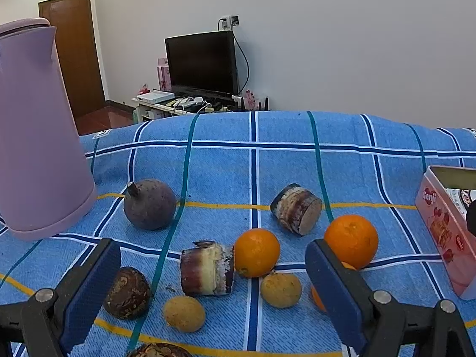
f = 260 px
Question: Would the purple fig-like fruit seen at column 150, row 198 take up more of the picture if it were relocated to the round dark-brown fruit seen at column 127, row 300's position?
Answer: Yes.

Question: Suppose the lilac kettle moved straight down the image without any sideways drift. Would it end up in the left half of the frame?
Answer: Yes.

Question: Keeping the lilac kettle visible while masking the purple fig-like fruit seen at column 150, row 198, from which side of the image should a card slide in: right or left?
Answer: Right.

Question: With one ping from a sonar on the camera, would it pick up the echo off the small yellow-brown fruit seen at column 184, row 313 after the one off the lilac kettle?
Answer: No.

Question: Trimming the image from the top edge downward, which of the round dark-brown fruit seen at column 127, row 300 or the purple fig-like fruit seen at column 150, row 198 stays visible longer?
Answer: The round dark-brown fruit.

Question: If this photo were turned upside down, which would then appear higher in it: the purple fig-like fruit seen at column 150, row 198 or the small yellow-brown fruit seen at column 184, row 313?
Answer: The small yellow-brown fruit.

